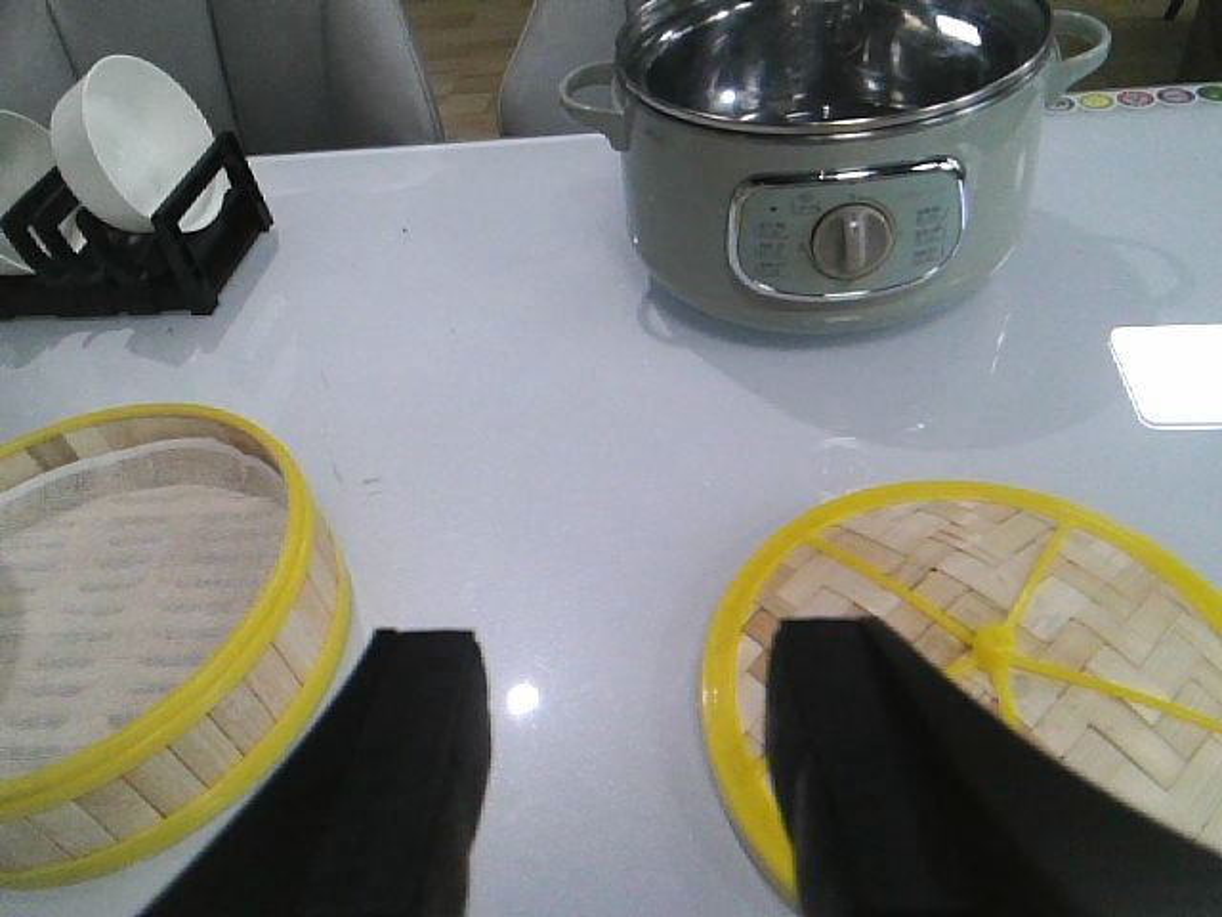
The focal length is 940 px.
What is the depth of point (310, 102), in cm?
92.3
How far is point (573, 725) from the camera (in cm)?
40.5
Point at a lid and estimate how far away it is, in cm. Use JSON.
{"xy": [739, 65], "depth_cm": 59.0}
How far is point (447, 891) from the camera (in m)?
0.08
